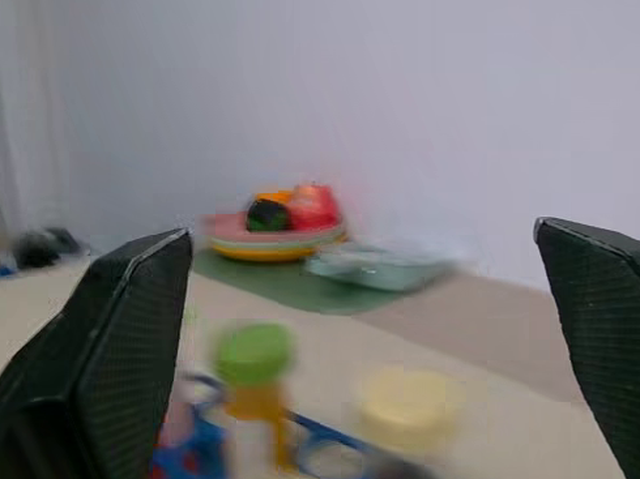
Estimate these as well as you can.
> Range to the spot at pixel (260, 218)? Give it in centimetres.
It's 74.4 cm away.
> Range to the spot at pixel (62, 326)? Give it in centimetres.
It's 6.4 cm away.
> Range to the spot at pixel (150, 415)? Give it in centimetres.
It's 7.6 cm away.
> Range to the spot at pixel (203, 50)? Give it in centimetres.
It's 87.1 cm away.
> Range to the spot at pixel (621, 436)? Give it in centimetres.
It's 7.5 cm away.
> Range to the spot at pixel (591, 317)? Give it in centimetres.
It's 8.1 cm away.
